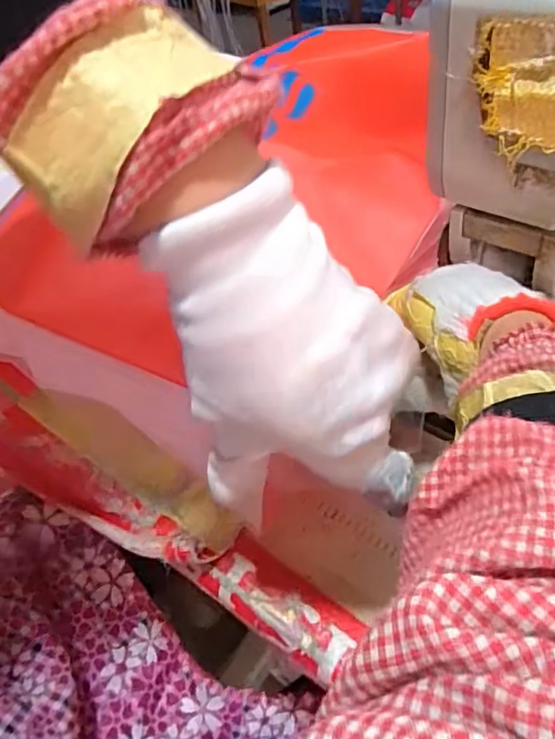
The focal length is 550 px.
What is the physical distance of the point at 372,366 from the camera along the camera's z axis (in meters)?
0.20

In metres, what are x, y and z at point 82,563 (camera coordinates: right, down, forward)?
(-0.139, 0.138, 0.463)

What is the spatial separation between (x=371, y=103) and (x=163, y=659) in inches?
18.05

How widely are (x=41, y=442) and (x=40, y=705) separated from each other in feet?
0.49

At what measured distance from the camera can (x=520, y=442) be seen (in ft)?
0.56

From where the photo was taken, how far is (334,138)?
1.356 ft

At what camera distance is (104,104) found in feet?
0.45

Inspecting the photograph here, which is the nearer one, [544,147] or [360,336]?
[360,336]

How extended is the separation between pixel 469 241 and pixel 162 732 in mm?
397

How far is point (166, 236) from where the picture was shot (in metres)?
0.16

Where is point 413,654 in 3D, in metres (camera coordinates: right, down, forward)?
(0.033, 0.065, 0.137)

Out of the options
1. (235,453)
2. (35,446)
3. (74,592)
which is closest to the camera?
(235,453)

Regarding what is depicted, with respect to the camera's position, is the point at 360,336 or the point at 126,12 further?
the point at 360,336

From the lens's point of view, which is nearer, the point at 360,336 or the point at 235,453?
the point at 360,336

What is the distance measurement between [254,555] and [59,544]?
0.20m

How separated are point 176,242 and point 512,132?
175 millimetres

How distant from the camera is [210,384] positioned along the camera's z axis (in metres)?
0.18

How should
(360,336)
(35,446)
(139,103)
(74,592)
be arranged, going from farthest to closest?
(74,592)
(35,446)
(360,336)
(139,103)

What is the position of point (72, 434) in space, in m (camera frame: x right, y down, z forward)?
(-0.126, 0.036, 0.383)

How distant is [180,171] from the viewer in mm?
148

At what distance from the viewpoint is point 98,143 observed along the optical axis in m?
0.14

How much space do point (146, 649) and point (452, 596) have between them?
1.251 ft

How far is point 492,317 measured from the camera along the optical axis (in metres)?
0.23
